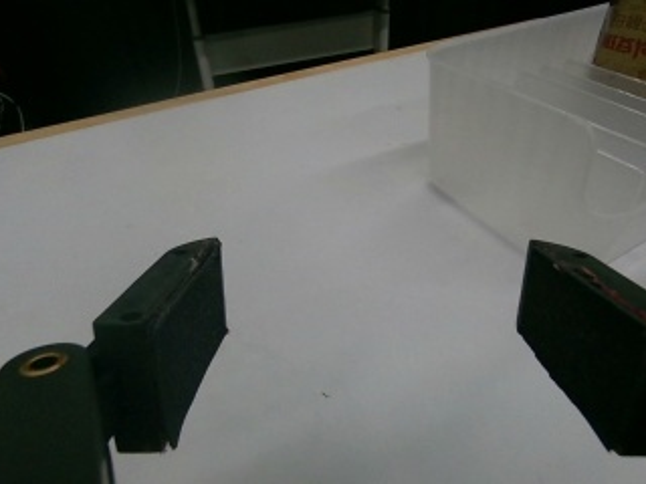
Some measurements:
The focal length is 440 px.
Query: Along the viewing direction, how far away is the tray at [550, 152]? Give it in mm. Number only.
Result: 208
Query: In this image, is the surface at [27, 319] over 400 mm away from the camera? (Y/N)
Result: N
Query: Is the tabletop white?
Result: Yes, the tabletop is white.
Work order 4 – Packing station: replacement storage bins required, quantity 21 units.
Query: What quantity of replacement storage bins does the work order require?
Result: 21 units
Query: Tell me how far it is between the surface at [433, 380] and the tray at [550, 152]. Give it in mm. Number only.
Result: 122
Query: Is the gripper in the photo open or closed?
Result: The gripper is open.
Query: whether the surface at [324, 261] is farther from the viewer than the surface at [388, 382]
(Y/N)
Result: Y
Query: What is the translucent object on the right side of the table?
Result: It is a translucent plastic bin.
